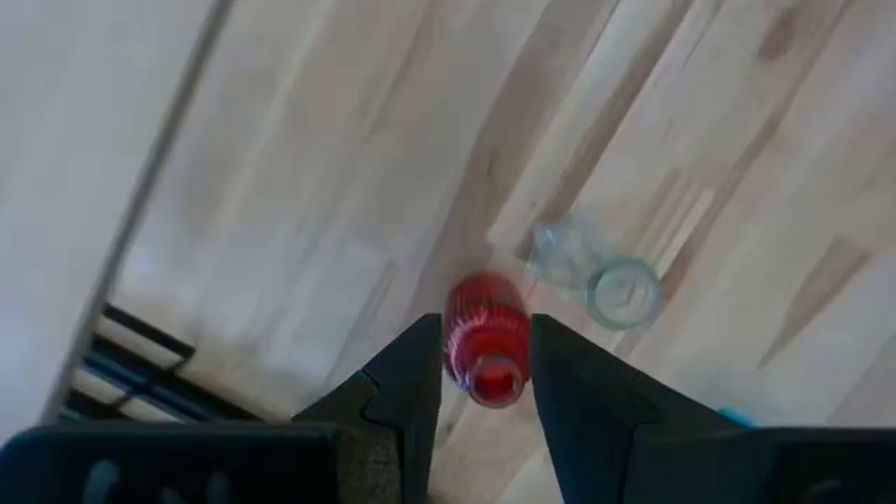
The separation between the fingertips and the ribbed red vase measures 145 mm.
